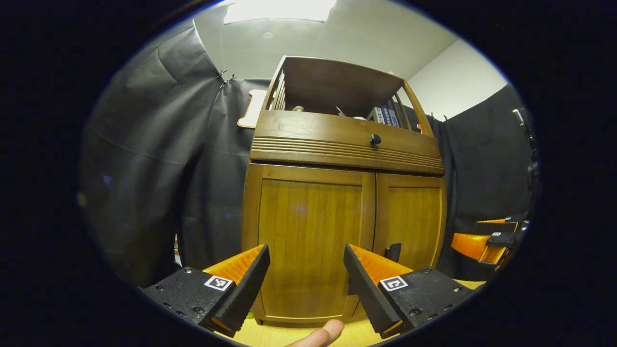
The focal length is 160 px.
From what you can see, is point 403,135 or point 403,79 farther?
point 403,79

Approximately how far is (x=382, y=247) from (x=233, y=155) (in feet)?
2.341

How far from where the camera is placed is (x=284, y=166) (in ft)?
0.959

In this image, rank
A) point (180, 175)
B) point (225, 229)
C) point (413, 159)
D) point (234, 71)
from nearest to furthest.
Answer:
point (413, 159)
point (180, 175)
point (225, 229)
point (234, 71)

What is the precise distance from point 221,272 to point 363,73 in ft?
2.647

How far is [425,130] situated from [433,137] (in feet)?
0.132

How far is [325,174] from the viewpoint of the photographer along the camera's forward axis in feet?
0.979

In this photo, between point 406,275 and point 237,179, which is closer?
point 406,275

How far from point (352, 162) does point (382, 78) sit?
1.916ft

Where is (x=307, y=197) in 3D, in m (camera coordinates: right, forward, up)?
(0.000, 0.285, -0.044)

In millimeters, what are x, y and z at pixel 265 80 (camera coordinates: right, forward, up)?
(-277, 810, 726)

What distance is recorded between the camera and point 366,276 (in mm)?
79

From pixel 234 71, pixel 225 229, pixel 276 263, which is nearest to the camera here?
pixel 276 263

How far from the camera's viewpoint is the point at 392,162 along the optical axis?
0.323 meters

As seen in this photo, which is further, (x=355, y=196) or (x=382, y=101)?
(x=382, y=101)

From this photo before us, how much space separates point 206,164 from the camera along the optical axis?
0.596m

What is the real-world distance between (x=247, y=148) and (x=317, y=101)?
0.458 m

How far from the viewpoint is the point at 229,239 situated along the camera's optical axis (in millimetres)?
578

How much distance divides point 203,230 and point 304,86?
89.1 centimetres

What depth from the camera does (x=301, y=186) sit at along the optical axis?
28.9 centimetres

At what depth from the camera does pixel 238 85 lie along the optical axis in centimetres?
76.7

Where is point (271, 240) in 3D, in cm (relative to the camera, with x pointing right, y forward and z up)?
(-6.7, 25.6, -13.4)

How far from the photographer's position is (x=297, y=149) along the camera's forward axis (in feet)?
1.003
